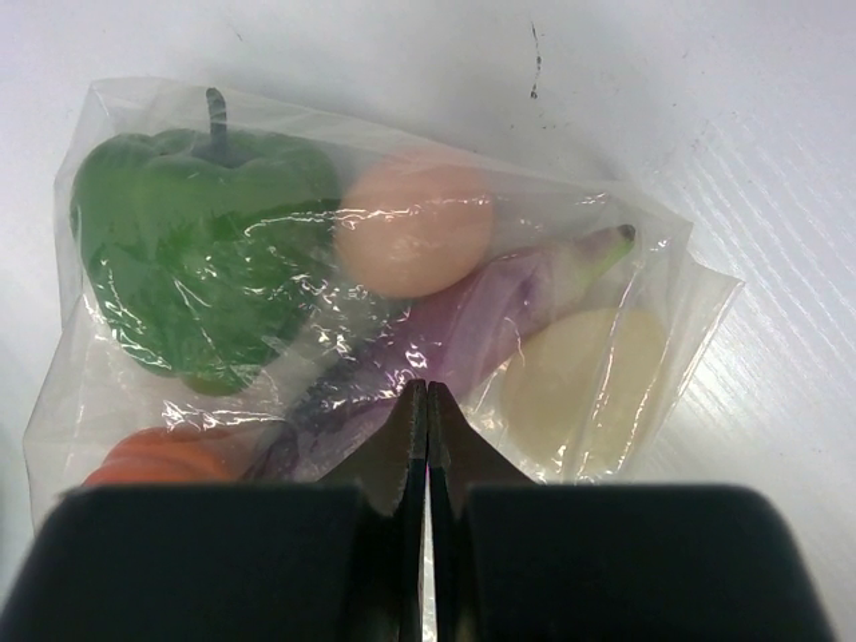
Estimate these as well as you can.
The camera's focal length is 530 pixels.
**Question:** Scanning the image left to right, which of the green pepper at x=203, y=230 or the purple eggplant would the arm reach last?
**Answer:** the purple eggplant

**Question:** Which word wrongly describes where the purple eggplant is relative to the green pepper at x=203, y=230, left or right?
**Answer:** left

